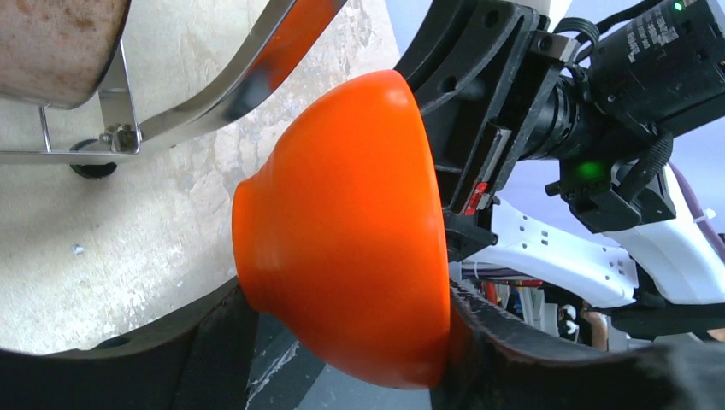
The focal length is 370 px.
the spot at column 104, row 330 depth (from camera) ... 21.8 centimeters
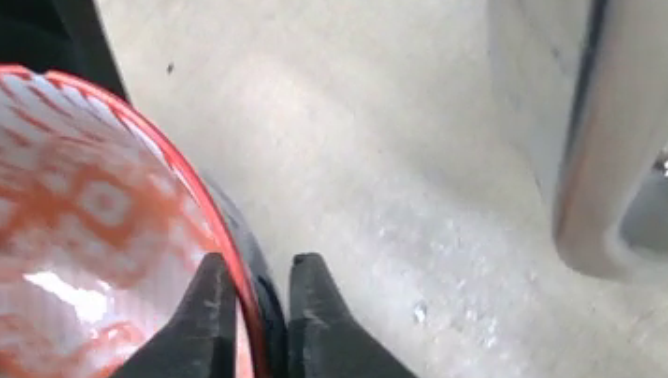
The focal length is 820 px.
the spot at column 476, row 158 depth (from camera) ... 27.6 centimeters
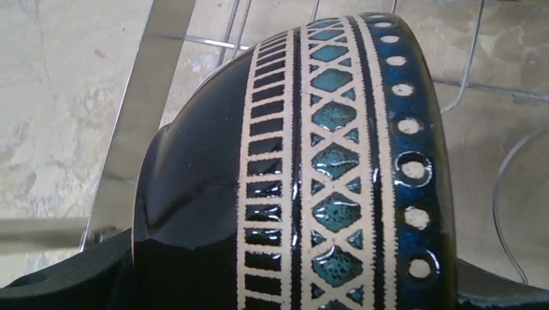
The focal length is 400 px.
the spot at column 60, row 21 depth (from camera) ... 33.0 centimeters
